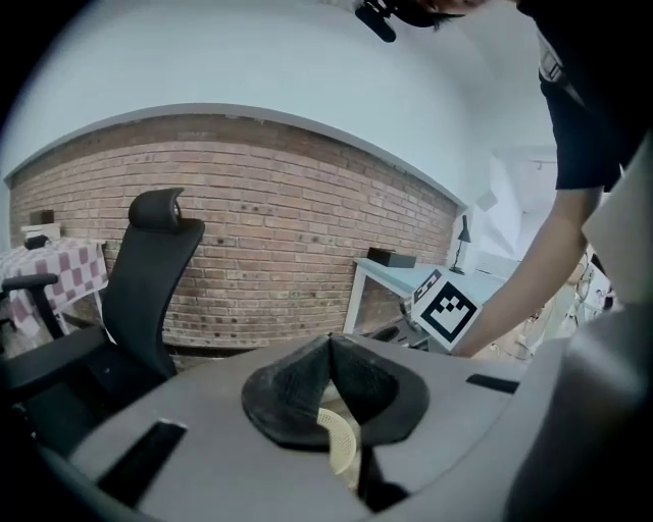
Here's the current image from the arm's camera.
Is the spot at 448,205 less than 2 m from the camera? Format: JSON -> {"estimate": true}
In this picture, how far from the camera is the spot at 350,289, in metres? No need to be exact. Format: JSON -> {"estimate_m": 1.06}
Check the photo: how much farther is the spot at 336,197 than the spot at 258,177, in metres? No need to be exact. Format: JSON -> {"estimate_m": 0.17}
At what distance from the camera does the spot at 289,261 appear, in metres? No need to be exact. Format: JSON -> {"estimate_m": 0.85}
I'd like to know the distance between the spot at 336,197 and the spot at 272,280. [metres] No need to be exact. Format: JSON -> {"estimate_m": 0.61}
Please determine whether the spot at 272,280 is closer to the camera than the spot at 329,323. Format: JSON -> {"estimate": true}
